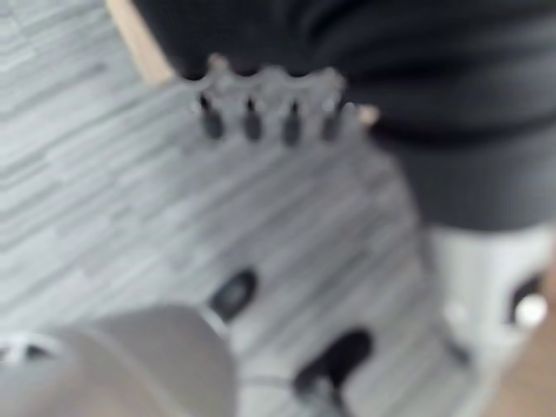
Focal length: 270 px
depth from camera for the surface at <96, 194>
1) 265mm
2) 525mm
2

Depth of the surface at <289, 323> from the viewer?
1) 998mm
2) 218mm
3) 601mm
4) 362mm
3

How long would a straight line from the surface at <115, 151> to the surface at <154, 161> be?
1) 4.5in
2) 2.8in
2

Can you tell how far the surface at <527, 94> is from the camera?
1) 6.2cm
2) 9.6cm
1

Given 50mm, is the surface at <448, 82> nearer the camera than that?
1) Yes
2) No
2

